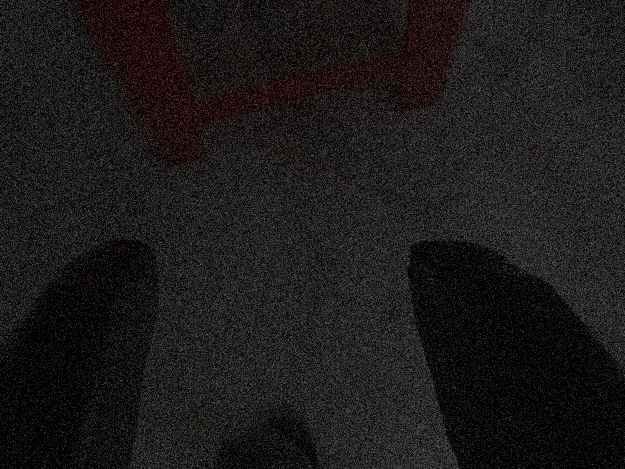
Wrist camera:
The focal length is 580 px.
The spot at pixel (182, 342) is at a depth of 0.641 metres.
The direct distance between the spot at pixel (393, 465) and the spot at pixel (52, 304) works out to 0.624 metres.
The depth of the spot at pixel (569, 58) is 0.678 metres.
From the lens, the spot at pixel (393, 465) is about 0.634 metres away.
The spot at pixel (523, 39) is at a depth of 0.678 metres.
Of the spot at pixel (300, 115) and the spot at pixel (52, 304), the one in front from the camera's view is the spot at pixel (52, 304).
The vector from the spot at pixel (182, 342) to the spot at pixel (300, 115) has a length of 0.289 metres.
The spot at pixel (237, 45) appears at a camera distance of 0.674 metres.
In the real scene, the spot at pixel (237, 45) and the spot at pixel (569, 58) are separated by 0.382 metres, point to point.
